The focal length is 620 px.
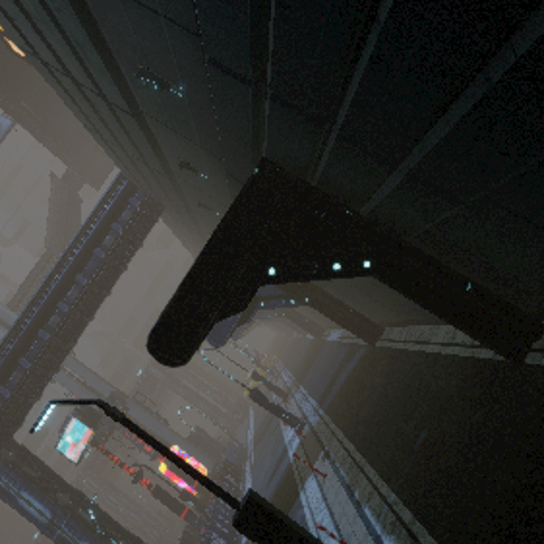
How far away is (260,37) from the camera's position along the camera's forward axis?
615cm

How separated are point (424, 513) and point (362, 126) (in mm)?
6728

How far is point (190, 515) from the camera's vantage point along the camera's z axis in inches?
1346

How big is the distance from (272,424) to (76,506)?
13843mm

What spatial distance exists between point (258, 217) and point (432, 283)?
2889 mm

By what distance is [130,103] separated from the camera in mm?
12621

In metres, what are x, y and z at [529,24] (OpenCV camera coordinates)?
(1.64, -1.59, 3.87)

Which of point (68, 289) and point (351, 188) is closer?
point (351, 188)

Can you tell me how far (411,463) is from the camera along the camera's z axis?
41.6 ft

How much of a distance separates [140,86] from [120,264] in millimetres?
17341

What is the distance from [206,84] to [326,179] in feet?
7.64

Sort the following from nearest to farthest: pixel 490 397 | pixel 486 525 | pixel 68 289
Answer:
1. pixel 486 525
2. pixel 490 397
3. pixel 68 289

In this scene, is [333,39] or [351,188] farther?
[351,188]

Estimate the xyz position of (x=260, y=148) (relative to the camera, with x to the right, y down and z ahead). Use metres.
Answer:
(-0.21, -2.14, 10.38)

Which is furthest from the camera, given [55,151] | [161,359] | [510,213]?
[55,151]

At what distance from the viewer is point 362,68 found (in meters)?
5.48

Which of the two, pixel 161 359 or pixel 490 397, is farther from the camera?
pixel 490 397

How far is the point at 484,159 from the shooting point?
5899 mm

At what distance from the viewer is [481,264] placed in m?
9.89

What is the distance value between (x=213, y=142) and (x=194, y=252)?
37.5m

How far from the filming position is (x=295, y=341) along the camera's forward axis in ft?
200

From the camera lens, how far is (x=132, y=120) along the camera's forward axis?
13.9 meters

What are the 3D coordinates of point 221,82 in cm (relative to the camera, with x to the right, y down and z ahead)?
(-67, -253, 789)
